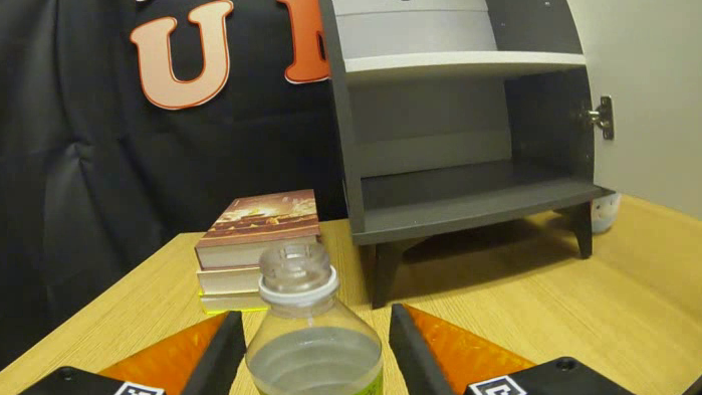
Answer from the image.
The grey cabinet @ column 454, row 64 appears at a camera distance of 334 millimetres.
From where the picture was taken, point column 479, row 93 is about 581 millimetres away.
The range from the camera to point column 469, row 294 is 420 millimetres.
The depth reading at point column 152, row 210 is 856 millimetres.
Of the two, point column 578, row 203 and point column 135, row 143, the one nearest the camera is point column 578, row 203.
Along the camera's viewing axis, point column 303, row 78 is 729 millimetres out.
